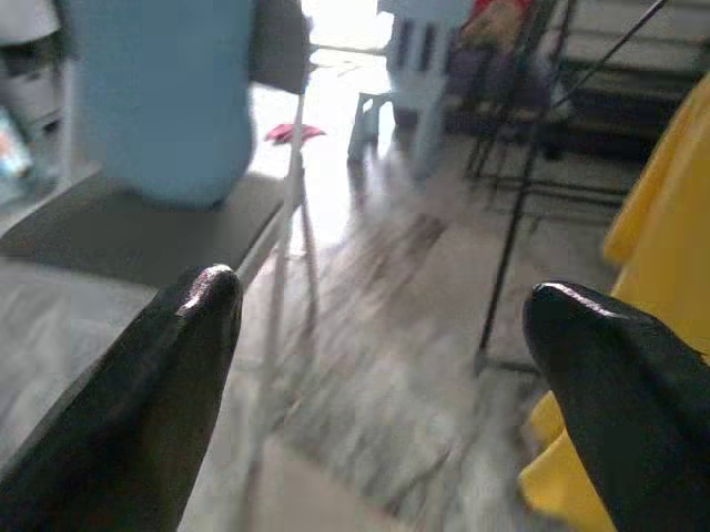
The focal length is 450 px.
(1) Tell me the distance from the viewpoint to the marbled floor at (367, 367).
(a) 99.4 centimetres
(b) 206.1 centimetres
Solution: a
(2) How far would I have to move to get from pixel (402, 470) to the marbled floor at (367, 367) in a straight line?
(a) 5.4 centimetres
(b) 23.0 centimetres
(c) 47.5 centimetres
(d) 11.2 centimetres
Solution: b
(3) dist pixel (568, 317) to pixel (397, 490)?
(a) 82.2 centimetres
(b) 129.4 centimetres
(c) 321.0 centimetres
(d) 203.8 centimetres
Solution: a
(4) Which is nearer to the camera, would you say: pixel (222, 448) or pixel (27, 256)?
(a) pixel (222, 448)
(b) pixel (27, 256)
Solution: b
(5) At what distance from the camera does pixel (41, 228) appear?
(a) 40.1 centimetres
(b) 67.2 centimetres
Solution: b
